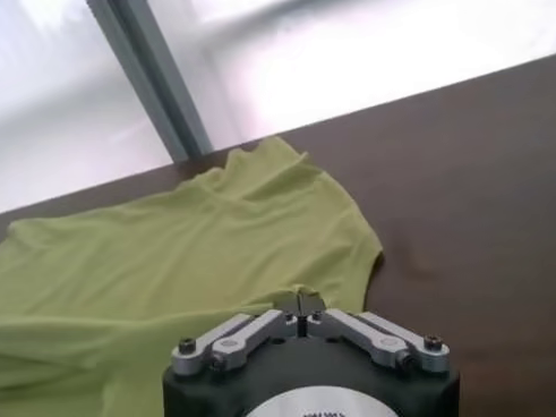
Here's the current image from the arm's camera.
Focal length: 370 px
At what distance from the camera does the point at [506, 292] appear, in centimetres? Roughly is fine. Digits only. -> 26
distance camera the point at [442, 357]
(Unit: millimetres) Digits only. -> 141
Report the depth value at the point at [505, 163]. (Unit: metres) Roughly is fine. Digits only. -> 0.40
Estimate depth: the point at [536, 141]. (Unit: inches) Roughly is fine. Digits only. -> 16
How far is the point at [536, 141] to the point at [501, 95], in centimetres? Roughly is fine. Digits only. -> 15
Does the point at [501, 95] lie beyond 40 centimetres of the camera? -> yes
